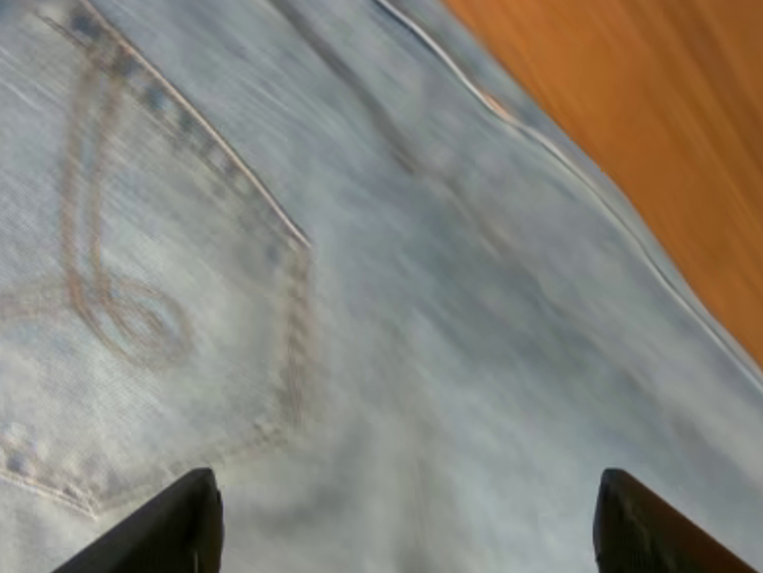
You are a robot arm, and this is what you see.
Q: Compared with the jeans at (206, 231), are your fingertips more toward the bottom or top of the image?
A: The fingertips are nearer the bottom of the image than the jeans at (206, 231).
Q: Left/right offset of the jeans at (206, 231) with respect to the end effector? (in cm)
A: About 6.7 cm left.
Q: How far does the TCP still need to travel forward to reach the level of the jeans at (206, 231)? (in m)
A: 0.120 m from the fingertips.
